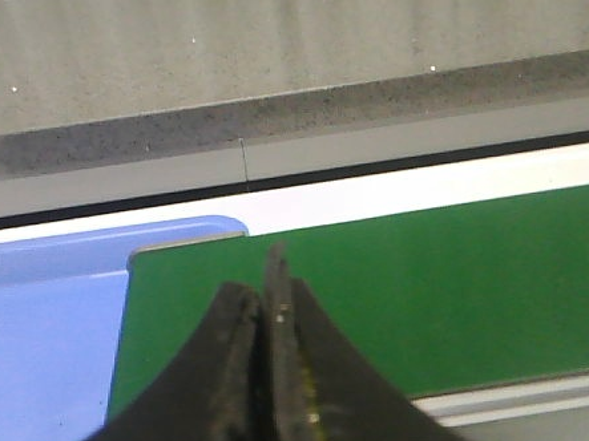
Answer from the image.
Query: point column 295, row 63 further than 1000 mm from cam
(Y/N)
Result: N
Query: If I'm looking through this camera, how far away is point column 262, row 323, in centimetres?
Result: 10.8 cm
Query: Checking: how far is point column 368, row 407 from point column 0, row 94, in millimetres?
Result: 668 mm
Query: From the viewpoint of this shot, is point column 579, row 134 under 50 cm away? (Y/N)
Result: N
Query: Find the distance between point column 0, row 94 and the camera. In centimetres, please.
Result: 65.0 cm
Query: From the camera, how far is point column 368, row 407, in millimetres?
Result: 78 mm
